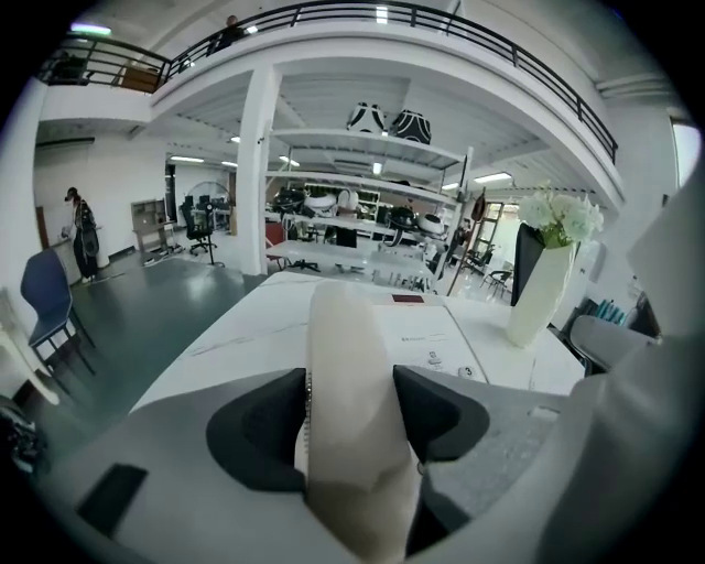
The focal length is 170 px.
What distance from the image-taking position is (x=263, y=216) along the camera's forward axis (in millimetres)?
1607

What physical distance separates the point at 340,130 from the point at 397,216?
95.2 cm

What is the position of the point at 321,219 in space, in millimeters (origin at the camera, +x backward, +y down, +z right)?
(-1544, -607, -281)

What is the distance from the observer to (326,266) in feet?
10.078

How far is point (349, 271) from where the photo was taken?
9.909 ft

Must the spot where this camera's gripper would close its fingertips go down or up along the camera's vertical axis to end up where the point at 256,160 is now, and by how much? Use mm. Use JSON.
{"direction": "up", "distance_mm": 1242}

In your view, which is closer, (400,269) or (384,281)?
(400,269)

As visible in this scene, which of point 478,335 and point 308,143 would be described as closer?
point 478,335

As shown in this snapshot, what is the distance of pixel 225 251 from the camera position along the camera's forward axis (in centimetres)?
315.8

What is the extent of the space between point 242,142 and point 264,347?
1975 millimetres

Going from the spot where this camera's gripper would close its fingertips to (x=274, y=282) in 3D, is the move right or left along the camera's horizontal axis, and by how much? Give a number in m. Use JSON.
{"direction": "left", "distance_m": 0.160}

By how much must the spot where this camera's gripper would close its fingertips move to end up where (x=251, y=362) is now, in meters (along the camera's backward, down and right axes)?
(-0.051, 0.039, -0.119)

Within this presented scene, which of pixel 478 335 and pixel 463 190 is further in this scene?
pixel 463 190

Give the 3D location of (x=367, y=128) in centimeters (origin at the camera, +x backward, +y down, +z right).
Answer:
(-120.6, -142.9, 16.2)

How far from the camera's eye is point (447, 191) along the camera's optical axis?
4.999 metres

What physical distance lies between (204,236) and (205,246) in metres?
0.239

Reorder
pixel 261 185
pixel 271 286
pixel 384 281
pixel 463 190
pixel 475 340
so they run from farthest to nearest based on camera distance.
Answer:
pixel 384 281 → pixel 261 185 → pixel 463 190 → pixel 271 286 → pixel 475 340

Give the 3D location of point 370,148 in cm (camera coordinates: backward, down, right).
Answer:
(-145.1, -140.4, 21.7)

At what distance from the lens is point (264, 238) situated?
1.747 m

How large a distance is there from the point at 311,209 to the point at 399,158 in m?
1.195

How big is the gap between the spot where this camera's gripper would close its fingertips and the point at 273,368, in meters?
0.113

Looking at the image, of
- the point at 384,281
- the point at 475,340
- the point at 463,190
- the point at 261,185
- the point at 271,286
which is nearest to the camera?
the point at 475,340

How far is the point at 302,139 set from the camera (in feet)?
4.515

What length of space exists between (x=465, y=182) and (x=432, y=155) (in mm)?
403

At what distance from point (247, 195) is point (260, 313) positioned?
1739 mm

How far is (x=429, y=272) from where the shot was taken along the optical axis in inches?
66.82

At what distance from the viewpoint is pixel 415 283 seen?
2.333 m
